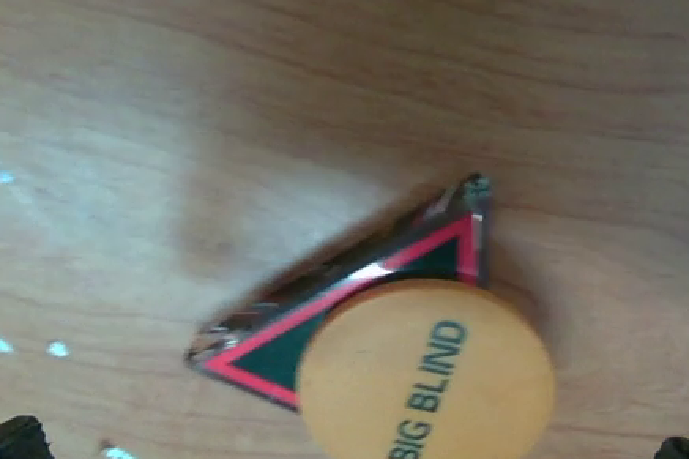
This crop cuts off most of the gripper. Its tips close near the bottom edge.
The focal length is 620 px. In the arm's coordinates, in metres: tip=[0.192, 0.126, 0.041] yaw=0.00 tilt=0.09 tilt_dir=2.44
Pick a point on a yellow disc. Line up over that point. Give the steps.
Yellow disc: pixel (426, 379)
Going straight down, the gripper lands at: (363, 372)
Gap right in the picture: about 0.012 m
Gap up in the picture: about -0.001 m
Picture right, in the arm's axes = (cos(yaw), sin(yaw)) = (cos(0.00), sin(0.00)) = (1.000, 0.000)
Picture up, in the arm's axes = (-sin(yaw), cos(yaw)) = (0.000, 1.000)
Move = gap right * picture right + gap up * picture up = 0.012 * (1.000, 0.000) + (-0.001) * (0.000, 1.000) = (0.012, -0.001) m
Target = tip + move = (0.192, 0.126) + (0.012, -0.001) = (0.204, 0.125) m
Distance to move = sqrt(0.012^2 + (-0.001)^2) = 0.012 m
Lined up already (within 0.02 m)? 0.012 < 0.02, so yes
